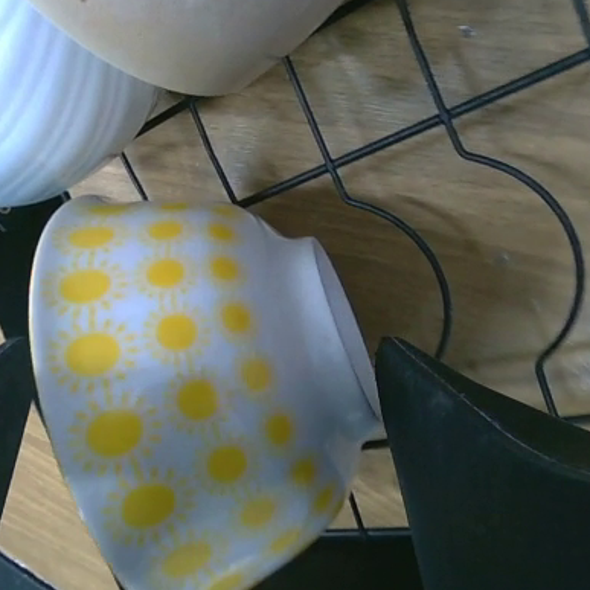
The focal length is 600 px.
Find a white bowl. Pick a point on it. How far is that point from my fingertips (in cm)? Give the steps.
Where the fingertips would meet: pixel (202, 352), depth ≈ 14.9 cm
White bowl: pixel (203, 369), depth ≈ 12.0 cm
Forward = object depth - fingertip depth = 12.0 - 14.9 = -2.9 cm
Right of the fingertips ≈ 0.1 cm
Down from the fingertips ≈ 0.0 cm
Total distance = √(forward² + right² + down²) = √((-2.9)² + 0.1² + 0.0²) = 2.9 cm
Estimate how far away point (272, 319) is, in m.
0.129
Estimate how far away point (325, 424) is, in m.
0.130
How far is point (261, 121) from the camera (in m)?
0.208
